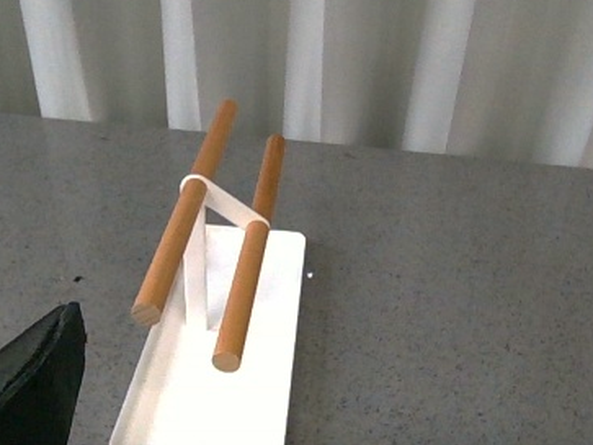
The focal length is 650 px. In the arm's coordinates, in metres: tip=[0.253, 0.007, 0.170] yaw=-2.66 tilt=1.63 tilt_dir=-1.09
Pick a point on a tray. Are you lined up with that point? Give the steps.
Tray: at (170, 429)
Spot straight below the gripper: below the picture
Error right in the picture ≈ -0.071 m
Error up in the picture ≈ 0.219 m
Picture right, in the arm's axes = (cos(yaw), sin(yaw)) = (cos(-2.66), sin(-2.66)) = (-0.886, -0.463)
Picture up, in the arm's axes = (-sin(yaw), cos(yaw)) = (0.463, -0.886)
Move = error right × picture right + error up × picture up = -0.071 × (-0.886, -0.463) + 0.219 × (0.463, -0.886) = (0.164, -0.161) m
Target = tip + move = (0.253, 0.007) + (0.164, -0.161) = (0.417, -0.154) m
Length of the move = √(0.164² + (-0.161)²) = 0.230 m
Lined up (within 0.02 m)? 0.230 ≥ 0.02, so no
